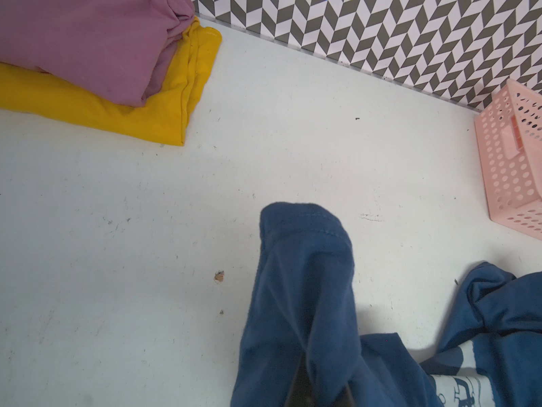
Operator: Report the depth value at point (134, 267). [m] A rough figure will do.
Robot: 0.24 m.
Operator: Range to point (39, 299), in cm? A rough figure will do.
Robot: 22 cm.
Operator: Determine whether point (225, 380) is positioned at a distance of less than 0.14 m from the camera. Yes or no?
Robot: No.
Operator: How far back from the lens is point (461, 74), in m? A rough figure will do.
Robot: 0.42 m.
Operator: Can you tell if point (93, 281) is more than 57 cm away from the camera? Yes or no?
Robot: No.
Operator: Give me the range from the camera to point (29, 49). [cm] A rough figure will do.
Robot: 25 cm.
